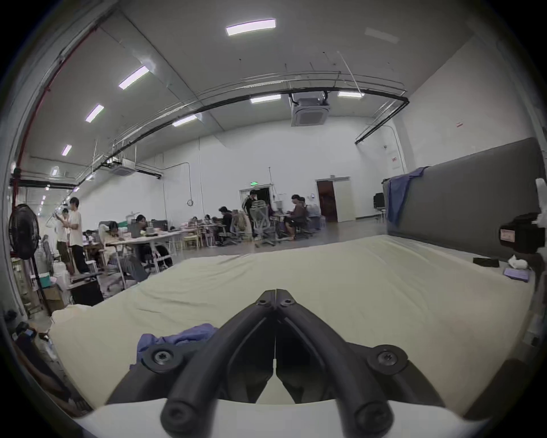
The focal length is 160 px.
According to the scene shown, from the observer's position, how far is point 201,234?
5303 mm

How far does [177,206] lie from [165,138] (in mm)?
3547

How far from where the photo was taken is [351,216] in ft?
23.102

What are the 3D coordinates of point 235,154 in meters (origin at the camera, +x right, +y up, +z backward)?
(-1.820, 3.068, -7.199)

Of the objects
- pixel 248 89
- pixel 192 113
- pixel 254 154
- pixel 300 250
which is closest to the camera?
pixel 300 250

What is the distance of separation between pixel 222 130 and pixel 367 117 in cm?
751.1

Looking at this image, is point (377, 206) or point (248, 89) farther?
point (377, 206)

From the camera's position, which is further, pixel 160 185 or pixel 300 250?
pixel 160 185

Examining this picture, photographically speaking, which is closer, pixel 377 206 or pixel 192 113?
pixel 192 113

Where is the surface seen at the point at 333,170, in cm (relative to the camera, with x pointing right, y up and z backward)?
(273.8, 223.9, -695.8)

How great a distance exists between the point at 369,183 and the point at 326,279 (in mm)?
7821

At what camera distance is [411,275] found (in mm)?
505

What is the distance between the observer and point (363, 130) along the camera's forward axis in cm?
664.8

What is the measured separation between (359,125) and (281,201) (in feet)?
18.806

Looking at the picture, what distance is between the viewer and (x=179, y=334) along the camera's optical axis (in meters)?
0.300

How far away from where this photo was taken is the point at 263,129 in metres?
7.039

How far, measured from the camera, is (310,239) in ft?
14.657

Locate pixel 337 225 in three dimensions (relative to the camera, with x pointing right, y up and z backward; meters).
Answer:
(2.590, -0.262, -6.250)

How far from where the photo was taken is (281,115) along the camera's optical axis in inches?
254.69

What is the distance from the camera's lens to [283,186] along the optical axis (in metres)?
7.167

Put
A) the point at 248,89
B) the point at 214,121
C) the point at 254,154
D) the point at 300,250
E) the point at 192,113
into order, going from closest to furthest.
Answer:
the point at 300,250 < the point at 192,113 < the point at 248,89 < the point at 214,121 < the point at 254,154

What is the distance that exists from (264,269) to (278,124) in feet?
25.460

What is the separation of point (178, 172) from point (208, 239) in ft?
15.466
